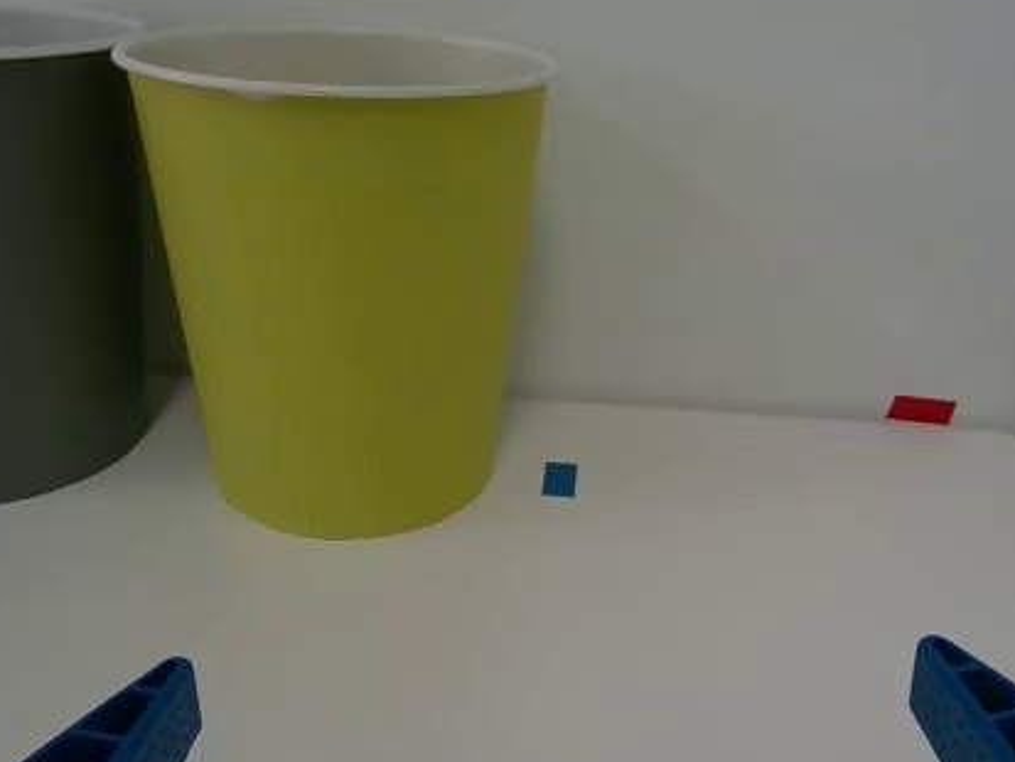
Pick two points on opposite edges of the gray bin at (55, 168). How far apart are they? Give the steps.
True size ≈ 27.0 cm
Opposite edges: (58, 13), (58, 485)
Size in the image = 485 - 13 = 472 px
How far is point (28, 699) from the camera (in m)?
0.384
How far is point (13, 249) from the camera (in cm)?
45.1
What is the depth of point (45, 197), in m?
0.452
